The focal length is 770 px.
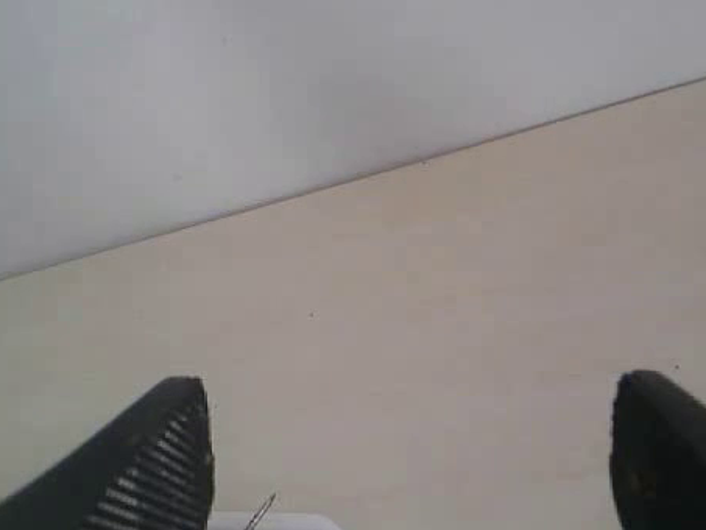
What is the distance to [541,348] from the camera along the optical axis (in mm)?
366

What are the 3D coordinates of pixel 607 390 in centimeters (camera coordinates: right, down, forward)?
(11.3, 5.6, 34.0)

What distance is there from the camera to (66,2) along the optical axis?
39.4 centimetres

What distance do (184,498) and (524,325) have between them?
0.287m

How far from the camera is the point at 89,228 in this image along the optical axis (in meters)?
0.556

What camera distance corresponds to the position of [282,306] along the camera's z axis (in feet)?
1.507

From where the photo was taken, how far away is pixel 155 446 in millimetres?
99

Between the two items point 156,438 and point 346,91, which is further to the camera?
point 346,91

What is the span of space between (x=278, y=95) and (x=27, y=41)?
0.438 feet

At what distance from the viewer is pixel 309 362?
0.427 meters

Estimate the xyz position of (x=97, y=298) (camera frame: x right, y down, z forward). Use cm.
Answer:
(-17.4, 2.2, 54.5)

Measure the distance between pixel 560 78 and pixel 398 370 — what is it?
181mm

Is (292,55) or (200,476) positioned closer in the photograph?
(200,476)

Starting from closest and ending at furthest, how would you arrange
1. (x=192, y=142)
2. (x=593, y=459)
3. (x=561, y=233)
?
(x=593, y=459), (x=561, y=233), (x=192, y=142)

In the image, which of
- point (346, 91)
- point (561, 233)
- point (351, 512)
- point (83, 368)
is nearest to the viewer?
point (351, 512)

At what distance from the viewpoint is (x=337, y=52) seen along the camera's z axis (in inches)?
16.03

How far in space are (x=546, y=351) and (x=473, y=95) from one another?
6.03 inches

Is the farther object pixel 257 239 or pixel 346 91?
pixel 257 239

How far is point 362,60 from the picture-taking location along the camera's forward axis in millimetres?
410

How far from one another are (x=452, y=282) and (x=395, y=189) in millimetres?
86

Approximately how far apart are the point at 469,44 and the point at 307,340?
0.607ft

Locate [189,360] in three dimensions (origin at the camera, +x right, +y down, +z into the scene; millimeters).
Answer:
(-97, 56, 471)

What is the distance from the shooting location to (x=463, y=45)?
0.397 metres
